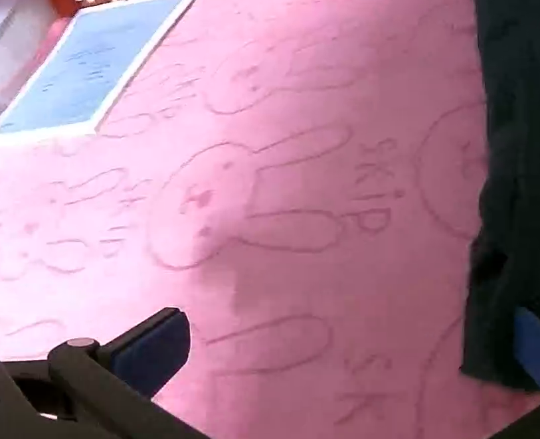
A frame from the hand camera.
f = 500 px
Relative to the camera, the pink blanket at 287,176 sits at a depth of 24cm.
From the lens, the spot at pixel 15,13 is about 46cm away.
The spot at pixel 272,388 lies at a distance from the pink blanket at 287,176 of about 10cm.
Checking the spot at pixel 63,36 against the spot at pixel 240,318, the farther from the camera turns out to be the spot at pixel 63,36.
